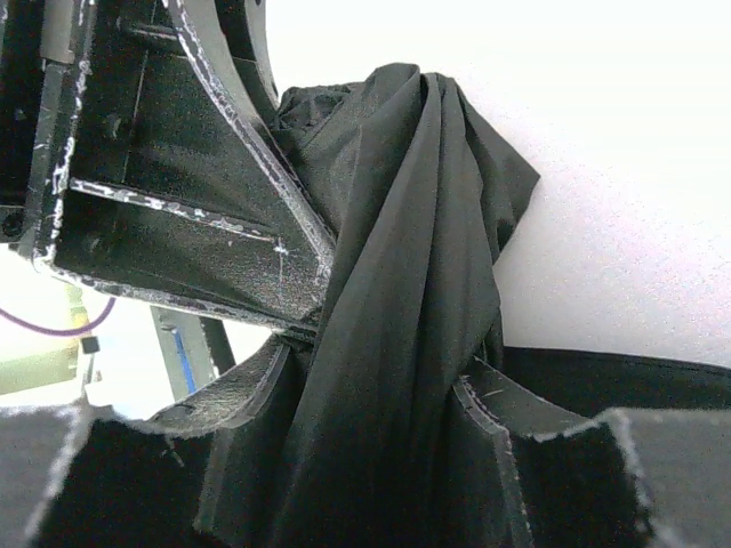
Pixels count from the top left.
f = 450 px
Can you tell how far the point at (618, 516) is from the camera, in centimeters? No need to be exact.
3 centimeters
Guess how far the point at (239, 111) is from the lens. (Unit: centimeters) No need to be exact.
10 centimeters
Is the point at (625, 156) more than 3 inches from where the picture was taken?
yep
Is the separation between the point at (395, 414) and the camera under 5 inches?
yep
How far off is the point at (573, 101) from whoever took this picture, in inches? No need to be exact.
5 inches
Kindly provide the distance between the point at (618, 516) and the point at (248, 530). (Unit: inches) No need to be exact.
2 inches
